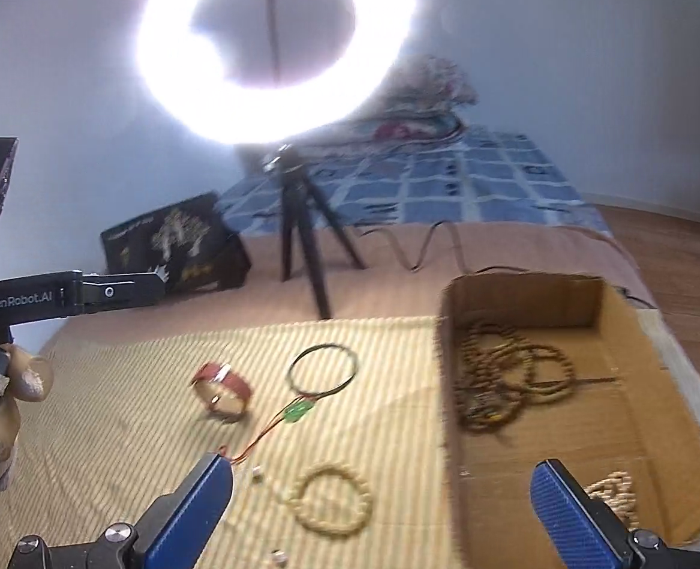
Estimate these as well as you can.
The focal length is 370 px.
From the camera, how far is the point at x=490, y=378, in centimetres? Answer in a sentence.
The point at x=490, y=378 lies at roughly 28.3 centimetres from the camera.
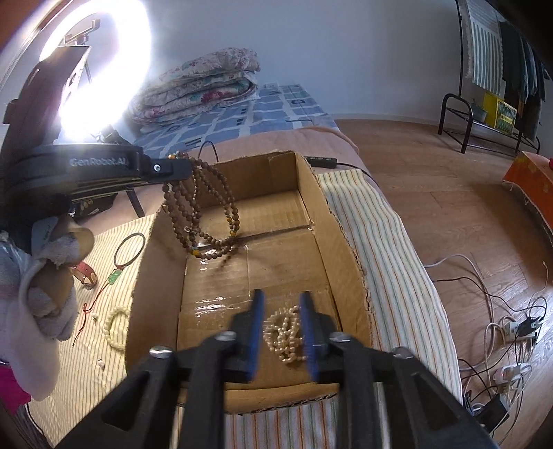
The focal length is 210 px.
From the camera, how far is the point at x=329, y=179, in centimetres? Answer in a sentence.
The point at x=329, y=179 lies at roughly 31.0 centimetres from the camera.
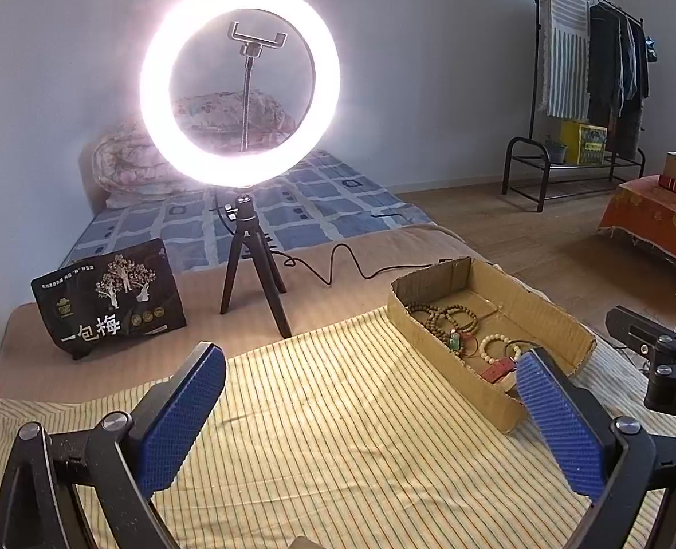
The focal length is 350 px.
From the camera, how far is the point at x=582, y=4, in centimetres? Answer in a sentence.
The point at x=582, y=4 lies at roughly 129.6 centimetres from the camera.
